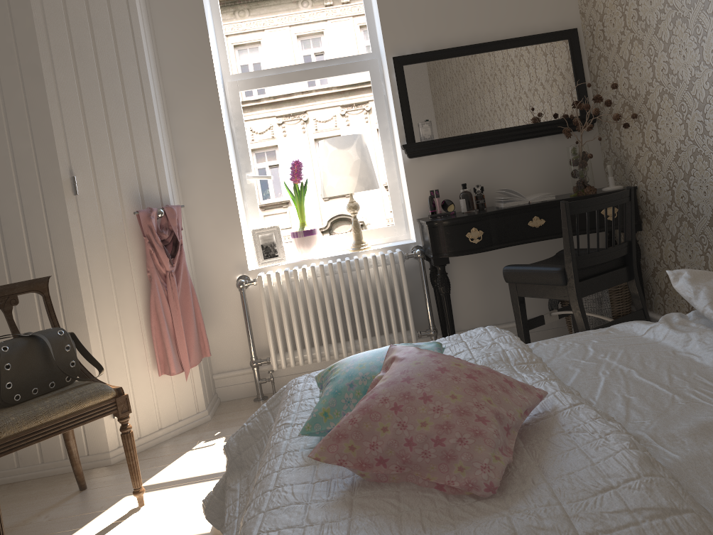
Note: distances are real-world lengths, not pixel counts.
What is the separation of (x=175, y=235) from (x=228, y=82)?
1.05m

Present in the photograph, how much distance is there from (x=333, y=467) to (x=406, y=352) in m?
0.28

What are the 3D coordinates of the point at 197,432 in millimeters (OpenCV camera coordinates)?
(-777, 797, 3155)

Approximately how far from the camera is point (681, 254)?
2.90m

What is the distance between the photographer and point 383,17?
11.1 feet

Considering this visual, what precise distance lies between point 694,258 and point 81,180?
9.16 ft

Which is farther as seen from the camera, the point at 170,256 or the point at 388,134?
the point at 388,134

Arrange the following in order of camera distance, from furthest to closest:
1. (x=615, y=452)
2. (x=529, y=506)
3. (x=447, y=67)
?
(x=447, y=67), (x=615, y=452), (x=529, y=506)

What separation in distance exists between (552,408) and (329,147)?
7.79 ft

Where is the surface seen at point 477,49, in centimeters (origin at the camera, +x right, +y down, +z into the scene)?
(68, -122, 340)

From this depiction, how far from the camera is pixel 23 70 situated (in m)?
2.72

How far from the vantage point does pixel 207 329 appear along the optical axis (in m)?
3.54

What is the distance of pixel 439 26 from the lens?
11.1 ft

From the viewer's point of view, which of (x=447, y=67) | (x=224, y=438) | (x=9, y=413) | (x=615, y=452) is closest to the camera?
(x=615, y=452)

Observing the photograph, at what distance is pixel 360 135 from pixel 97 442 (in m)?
2.00

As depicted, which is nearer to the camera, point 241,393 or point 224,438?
point 224,438

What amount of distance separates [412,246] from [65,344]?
6.06 ft

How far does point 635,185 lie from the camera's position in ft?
10.5

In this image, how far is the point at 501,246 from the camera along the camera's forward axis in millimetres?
3145

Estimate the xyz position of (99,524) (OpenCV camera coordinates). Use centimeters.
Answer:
(-93, 92, 236)

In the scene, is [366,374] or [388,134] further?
[388,134]

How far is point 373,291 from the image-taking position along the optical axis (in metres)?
3.55

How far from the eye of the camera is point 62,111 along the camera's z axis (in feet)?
9.13
